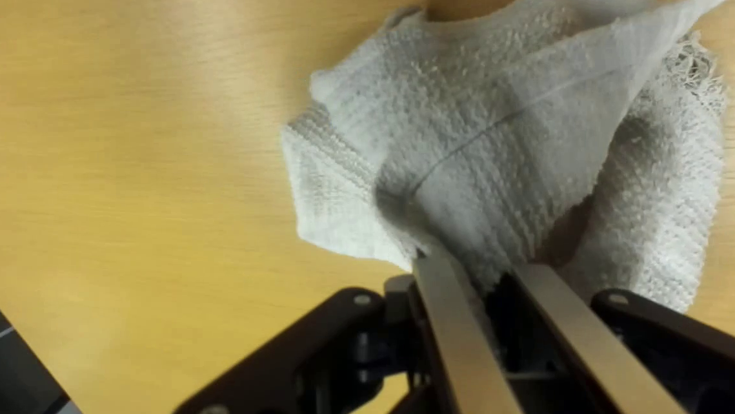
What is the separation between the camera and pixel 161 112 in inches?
13.05

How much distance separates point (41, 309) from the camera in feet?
1.903

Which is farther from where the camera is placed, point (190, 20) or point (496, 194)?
point (190, 20)

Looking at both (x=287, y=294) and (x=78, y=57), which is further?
(x=287, y=294)

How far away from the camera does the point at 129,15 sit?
0.296m

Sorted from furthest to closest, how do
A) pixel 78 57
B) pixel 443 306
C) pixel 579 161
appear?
pixel 78 57 > pixel 579 161 > pixel 443 306

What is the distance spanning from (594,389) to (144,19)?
1.028 feet

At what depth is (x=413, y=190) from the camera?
145mm

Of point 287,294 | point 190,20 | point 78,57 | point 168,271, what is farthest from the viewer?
point 168,271

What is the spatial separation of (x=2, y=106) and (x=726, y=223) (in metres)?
0.509

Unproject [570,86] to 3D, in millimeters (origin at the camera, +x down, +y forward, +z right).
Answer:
(-35, 136, 59)

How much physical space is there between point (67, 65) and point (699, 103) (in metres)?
0.383

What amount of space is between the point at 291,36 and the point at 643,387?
0.242 meters

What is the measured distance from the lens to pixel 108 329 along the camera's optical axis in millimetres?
549

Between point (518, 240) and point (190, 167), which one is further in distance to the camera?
point (190, 167)

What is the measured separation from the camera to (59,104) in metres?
0.363

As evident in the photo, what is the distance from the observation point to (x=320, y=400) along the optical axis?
9.9 cm

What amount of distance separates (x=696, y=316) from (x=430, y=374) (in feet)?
0.833

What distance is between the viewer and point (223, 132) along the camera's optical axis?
1.057 feet

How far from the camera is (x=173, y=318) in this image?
48.2 centimetres

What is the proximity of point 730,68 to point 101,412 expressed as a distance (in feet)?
2.745

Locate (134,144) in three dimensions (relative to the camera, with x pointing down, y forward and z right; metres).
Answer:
(-0.047, 0.359, -0.176)

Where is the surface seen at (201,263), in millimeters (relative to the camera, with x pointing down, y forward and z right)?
(49, 414, -144)
